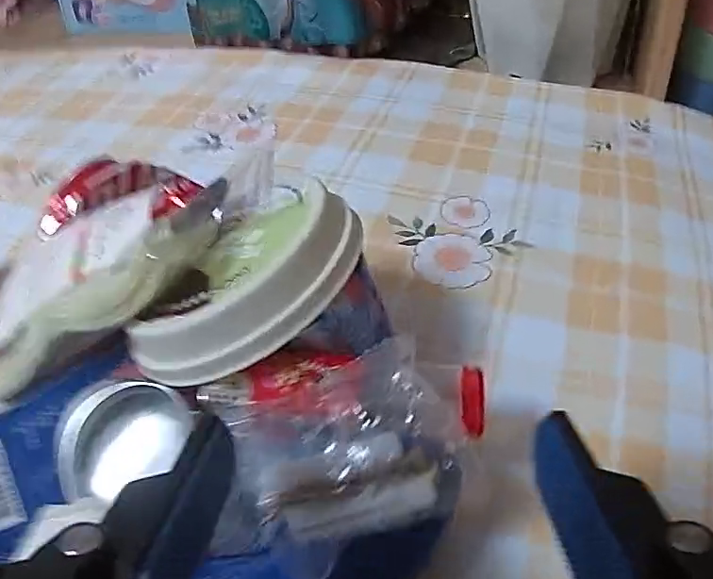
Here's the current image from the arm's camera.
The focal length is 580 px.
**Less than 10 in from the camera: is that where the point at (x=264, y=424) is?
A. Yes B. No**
A. Yes

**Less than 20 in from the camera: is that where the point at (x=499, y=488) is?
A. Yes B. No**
A. Yes

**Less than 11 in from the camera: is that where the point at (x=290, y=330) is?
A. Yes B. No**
A. Yes

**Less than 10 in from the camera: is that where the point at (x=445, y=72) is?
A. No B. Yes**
A. No

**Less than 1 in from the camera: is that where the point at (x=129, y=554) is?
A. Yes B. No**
B. No

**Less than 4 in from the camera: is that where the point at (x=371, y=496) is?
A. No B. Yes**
A. No

